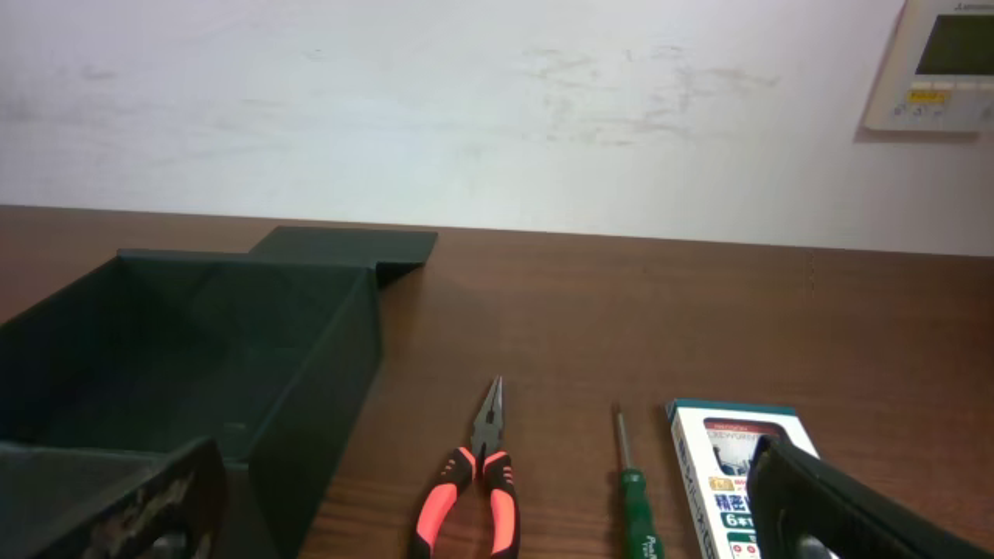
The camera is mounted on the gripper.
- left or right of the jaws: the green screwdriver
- right
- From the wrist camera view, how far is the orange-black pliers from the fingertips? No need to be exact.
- 22 cm
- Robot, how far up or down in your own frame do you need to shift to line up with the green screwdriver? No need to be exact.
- down: 15 cm
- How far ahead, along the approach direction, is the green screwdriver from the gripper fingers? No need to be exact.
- 11 cm
